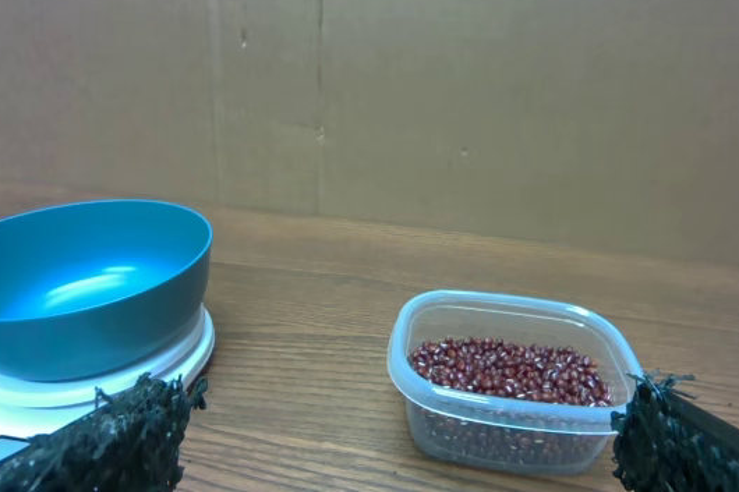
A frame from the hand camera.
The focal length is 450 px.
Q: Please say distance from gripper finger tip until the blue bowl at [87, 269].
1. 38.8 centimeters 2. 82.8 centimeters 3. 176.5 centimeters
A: 1
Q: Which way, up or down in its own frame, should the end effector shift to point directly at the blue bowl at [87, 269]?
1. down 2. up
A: 1
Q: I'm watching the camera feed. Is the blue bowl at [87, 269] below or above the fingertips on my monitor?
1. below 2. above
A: 2
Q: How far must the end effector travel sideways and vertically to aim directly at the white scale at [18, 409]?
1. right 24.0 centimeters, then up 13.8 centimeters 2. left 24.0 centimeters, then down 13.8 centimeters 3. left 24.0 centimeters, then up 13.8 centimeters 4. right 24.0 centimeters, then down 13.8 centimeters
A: 2
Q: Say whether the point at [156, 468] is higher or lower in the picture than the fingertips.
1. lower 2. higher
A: 1
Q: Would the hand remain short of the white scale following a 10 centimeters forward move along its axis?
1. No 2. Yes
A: 2
